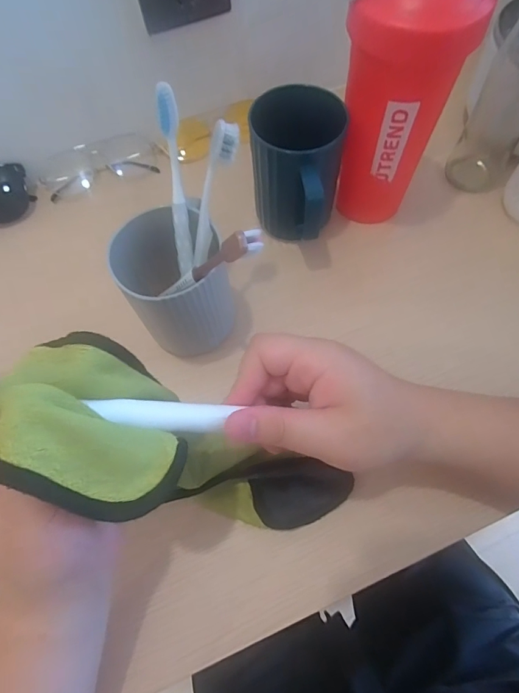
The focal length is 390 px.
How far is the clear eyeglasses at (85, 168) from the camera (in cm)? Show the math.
Opposite edges: (40, 181), (156, 147)
Actual span ≈ 13.7 cm
Span in the image = √((156 - 40)² + (181 - 147)²) = 121 px
Distance from the camera = focal length · actual span / span in the image = 390 · 13.7 / 121 = 44.2 cm
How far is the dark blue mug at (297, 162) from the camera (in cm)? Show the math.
Opposite edges: (297, 84), (297, 242)
Actual span ≈ 14.3 cm
Span in the image = 242 - 84 = 158 px
Distance from the camera = focal length · actual span / span in the image = 390 · 14.3 / 158 = 35.3 cm
